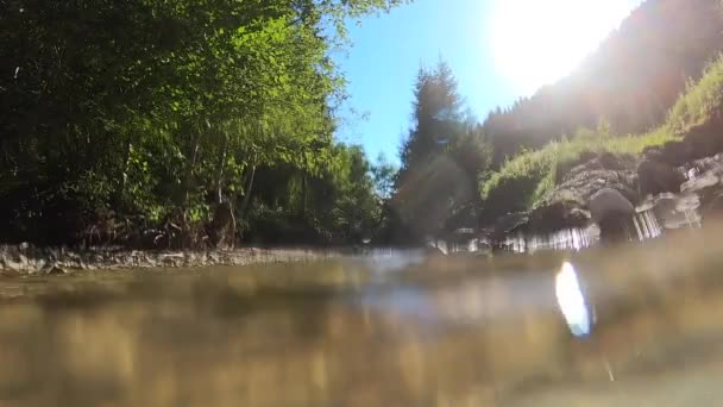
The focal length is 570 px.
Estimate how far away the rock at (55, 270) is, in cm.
848.4
